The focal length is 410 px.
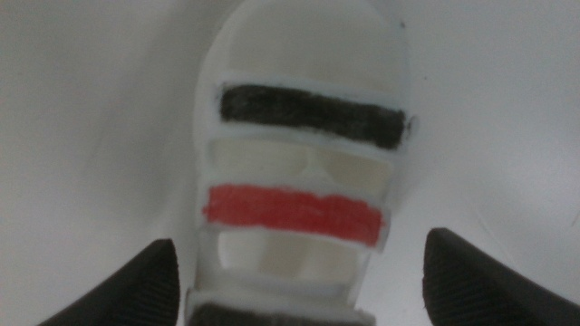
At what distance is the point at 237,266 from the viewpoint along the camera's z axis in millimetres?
88

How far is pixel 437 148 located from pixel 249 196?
60 mm

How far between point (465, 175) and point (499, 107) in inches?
0.82

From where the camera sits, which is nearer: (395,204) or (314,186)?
(314,186)

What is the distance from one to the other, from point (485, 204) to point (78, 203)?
0.408 feet

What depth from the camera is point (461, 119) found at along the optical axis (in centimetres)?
11.3

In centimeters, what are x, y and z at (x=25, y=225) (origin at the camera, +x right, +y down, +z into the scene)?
(-8.7, 1.9, 13.3)

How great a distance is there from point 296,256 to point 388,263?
5.4 centimetres

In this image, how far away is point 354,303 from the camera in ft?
0.446

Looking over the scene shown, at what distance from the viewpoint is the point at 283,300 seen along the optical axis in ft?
0.286

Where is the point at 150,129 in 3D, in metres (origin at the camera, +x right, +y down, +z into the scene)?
(-0.041, -0.010, 0.117)

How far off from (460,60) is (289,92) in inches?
2.03

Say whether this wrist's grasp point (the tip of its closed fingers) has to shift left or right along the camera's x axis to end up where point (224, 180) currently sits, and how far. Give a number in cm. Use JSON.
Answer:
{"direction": "left", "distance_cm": 1.9}

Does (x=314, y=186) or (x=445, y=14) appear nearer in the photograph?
(x=314, y=186)

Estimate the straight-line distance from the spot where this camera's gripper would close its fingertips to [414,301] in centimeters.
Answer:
4.3

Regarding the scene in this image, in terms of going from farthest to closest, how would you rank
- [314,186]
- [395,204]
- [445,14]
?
[395,204] > [445,14] > [314,186]

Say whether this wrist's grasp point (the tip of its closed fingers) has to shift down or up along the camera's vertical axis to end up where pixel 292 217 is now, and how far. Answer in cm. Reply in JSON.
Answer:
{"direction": "up", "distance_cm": 1.8}

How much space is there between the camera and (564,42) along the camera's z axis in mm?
104

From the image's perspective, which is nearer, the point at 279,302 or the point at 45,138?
the point at 279,302

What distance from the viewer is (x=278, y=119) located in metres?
0.084

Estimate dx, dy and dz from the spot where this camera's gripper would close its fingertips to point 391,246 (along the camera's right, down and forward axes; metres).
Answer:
(0.027, -0.003, 0.010)

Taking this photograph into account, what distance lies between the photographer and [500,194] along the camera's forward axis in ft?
0.396

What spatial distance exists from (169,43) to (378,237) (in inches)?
2.82

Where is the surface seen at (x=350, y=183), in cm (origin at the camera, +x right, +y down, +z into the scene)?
(1.2, 0.4, 8.9)

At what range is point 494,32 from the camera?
0.341 feet

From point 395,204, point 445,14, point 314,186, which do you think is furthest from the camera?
point 395,204

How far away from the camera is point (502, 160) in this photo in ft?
0.383
